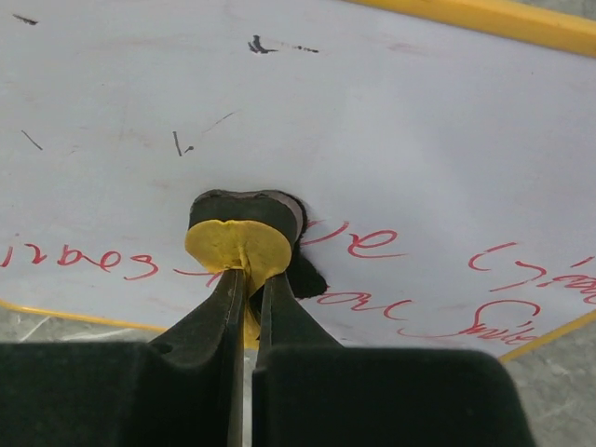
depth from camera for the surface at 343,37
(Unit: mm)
It's 91 millimeters away.
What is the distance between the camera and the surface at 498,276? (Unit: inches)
About 5.9 inches.
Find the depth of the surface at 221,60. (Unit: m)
About 0.096 meters.
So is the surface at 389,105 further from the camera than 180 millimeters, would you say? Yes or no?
No.
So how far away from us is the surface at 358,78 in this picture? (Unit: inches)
About 3.9 inches from the camera.
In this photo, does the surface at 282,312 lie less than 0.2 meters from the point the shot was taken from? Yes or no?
Yes.
